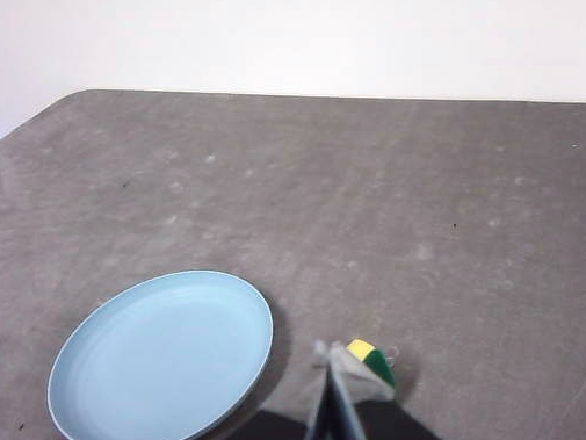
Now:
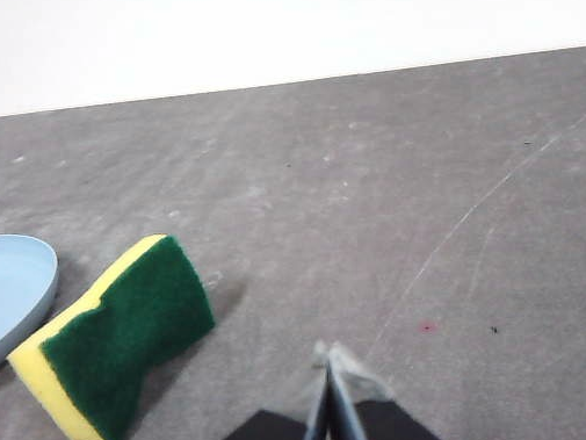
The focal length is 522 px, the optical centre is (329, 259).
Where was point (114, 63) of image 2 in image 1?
[291, 61]
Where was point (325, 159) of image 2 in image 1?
[491, 224]
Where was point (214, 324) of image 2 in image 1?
hidden
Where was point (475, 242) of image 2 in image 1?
out of view
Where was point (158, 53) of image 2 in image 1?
[333, 58]
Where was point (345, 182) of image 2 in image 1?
[509, 262]
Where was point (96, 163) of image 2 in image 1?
[278, 180]
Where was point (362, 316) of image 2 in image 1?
[522, 432]
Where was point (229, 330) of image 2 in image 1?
hidden
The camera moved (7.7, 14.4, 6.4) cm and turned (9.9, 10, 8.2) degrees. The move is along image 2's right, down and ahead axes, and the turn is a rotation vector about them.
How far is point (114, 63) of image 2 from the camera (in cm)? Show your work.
Same point in image 1: (291, 61)
Lens distortion: small
Without the rotation = (291, 61) rotated by (-9.9, -10, -8.2) degrees = (180, 168)
Shift in y = 168 - 63 = 105 px
Pixels from centre = 168 - 259 = -91 px
Depth = (focal length * move down - pixels from centre * move ahead) / shift = (522 * 14.4 - (-91) * 6.4) / 105 = (7516.8 - (-582.4)) / 105 = 8099.2 / 105 = 77.1 cm
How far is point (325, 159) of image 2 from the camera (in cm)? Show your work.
Same point in image 1: (491, 224)
Lens distortion: small
Without the rotation = (491, 224) rotated by (-9.9, -10, -8.2) degrees = (395, 298)
Shift in y = 298 - 159 = 139 px
Pixels from centre = 298 - 259 = 39 px
Depth = (focal length * move down - pixels from centre * move ahead) / shift = (522 * 14.4 - 39 * 6.4) / 139 = (7516.8 - 249.6) / 139 = 7267.2 / 139 = 52.3 cm
